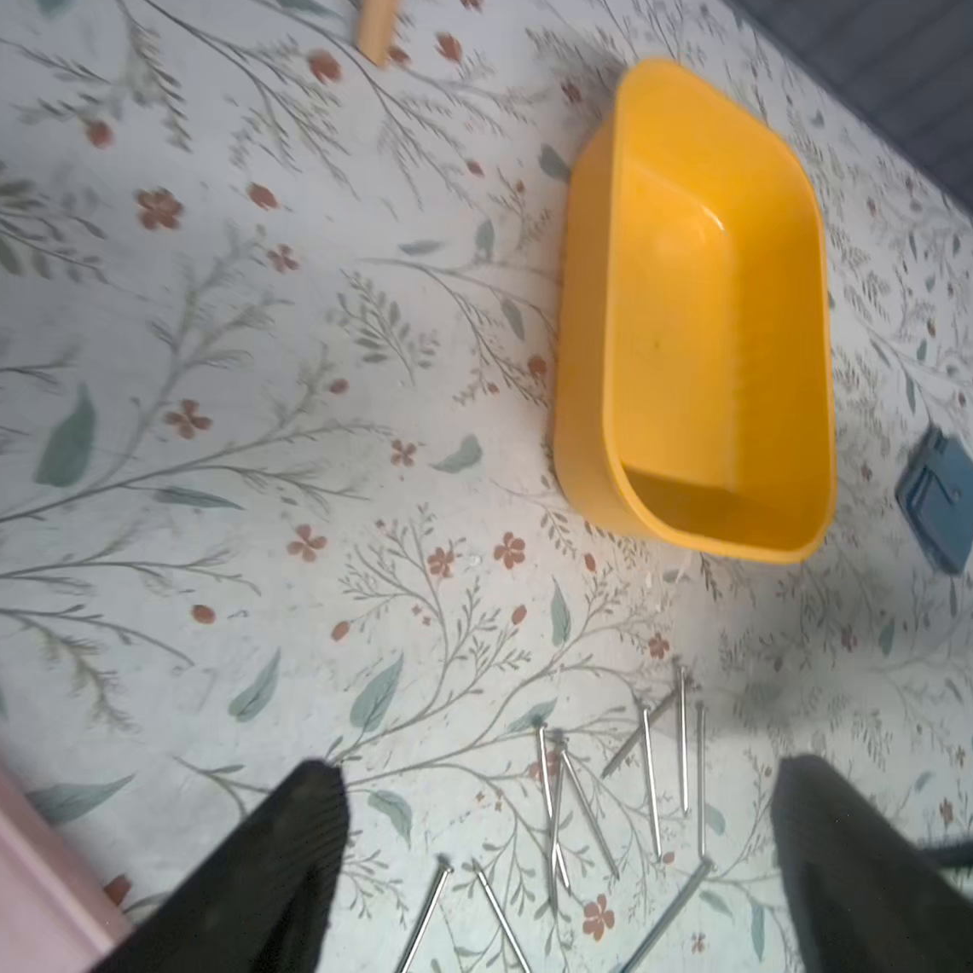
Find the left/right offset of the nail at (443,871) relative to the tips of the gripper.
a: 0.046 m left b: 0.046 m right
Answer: a
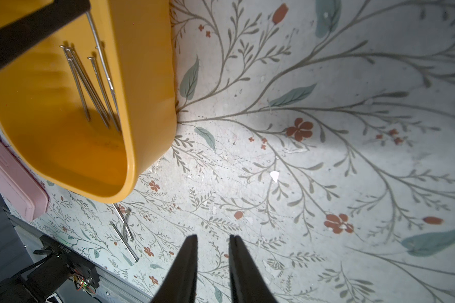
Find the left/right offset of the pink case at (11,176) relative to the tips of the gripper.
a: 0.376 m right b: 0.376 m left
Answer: b
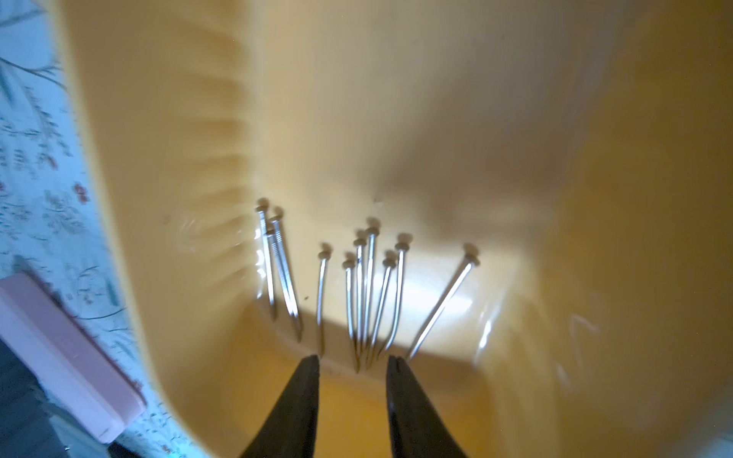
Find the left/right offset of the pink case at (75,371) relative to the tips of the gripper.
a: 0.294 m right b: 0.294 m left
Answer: b
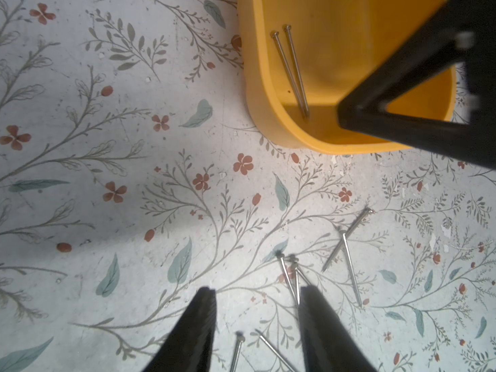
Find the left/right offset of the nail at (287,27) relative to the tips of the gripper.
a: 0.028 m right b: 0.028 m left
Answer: a
